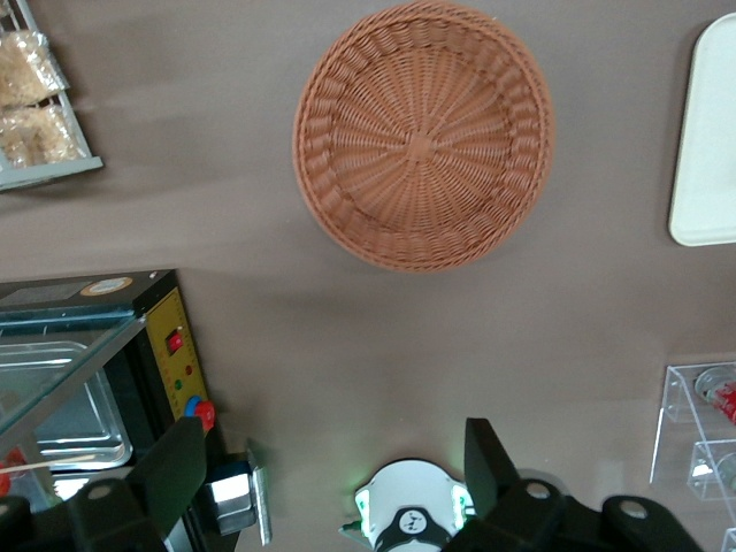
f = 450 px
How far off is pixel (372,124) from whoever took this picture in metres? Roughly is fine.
0.54
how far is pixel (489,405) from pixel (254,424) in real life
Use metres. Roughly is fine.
0.38
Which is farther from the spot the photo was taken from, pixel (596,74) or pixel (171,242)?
pixel (171,242)
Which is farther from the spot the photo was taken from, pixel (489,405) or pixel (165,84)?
pixel (489,405)
